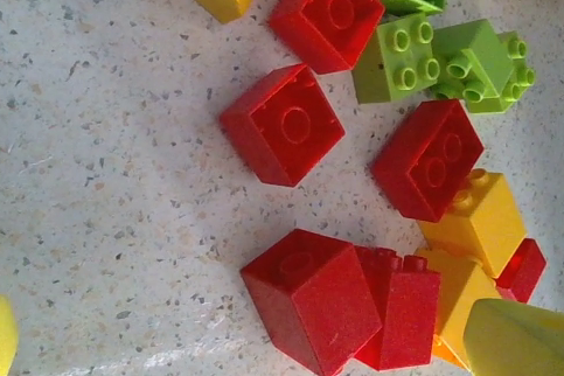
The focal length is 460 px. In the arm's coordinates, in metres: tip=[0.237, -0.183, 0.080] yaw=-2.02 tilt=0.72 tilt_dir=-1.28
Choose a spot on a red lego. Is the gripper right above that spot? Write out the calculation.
Red lego: pixel (314, 300)
Where the gripper would land: (127, 253)
Error right in the picture ≈ 0.054 m
Error up in the picture ≈ -0.016 m
Picture right, in the arm's axes = (cos(yaw), sin(yaw)) = (cos(-2.02), sin(-2.02)) = (-0.434, -0.901)
Picture up, in the arm's axes = (-sin(yaw), cos(yaw)) = (0.901, -0.434)
Move = error right × picture right + error up × picture up = 0.054 × (-0.434, -0.901) + (-0.016) × (0.901, -0.434) = (-0.038, -0.042) m
Target = tip + move = (0.237, -0.183) + (-0.038, -0.042) = (0.199, -0.225) m
Length of the move = √((-0.038)² + (-0.042)²) = 0.057 m
Lined up (within 0.02 m)? 0.057 ≥ 0.02, so no
